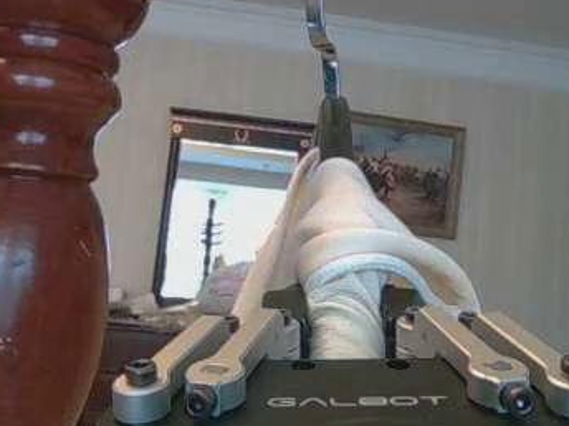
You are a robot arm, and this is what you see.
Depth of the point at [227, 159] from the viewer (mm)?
It's roughly 3299 mm from the lens.

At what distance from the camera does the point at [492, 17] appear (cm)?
Maybe 318.5 cm.

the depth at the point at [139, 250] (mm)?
It's 3268 mm away.

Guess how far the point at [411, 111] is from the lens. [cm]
Its depth is about 347.0 cm.

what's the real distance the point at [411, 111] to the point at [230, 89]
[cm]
The distance is about 97.2 cm.

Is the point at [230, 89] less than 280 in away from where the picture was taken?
Yes

